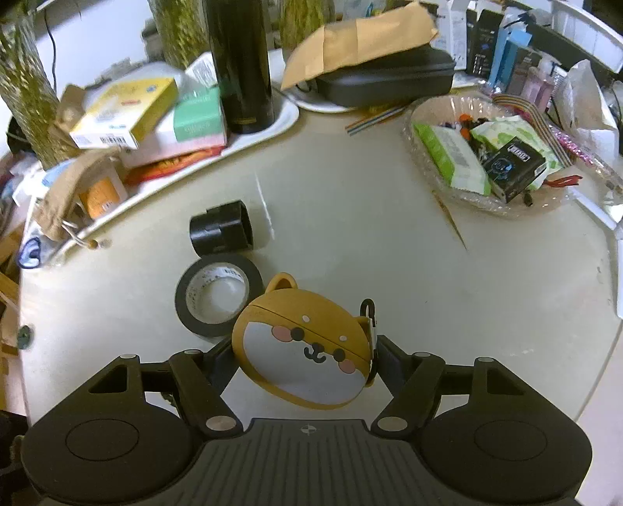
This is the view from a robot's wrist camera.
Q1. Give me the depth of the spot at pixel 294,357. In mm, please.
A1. 107 mm, roughly.

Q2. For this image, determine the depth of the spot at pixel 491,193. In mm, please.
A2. Looks like 268 mm.

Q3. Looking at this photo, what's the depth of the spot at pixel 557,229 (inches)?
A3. Around 9.9 in.

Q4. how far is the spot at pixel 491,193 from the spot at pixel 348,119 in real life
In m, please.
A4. Estimated: 0.207 m.

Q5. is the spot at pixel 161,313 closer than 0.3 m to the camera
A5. Yes

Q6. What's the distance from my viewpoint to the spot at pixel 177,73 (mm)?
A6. 284 mm from the camera.

